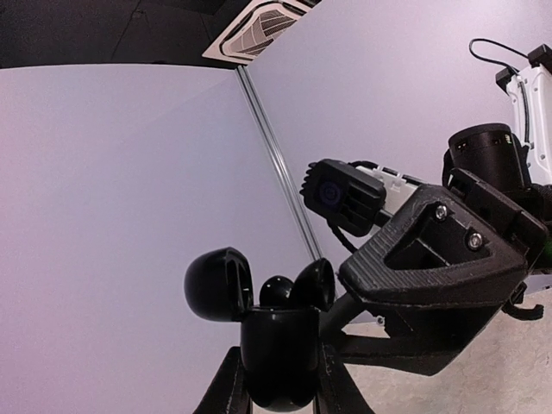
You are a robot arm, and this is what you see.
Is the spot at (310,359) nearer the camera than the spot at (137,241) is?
Yep
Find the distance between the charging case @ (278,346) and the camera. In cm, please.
7.5 cm
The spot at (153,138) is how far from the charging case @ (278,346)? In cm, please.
75.7 cm
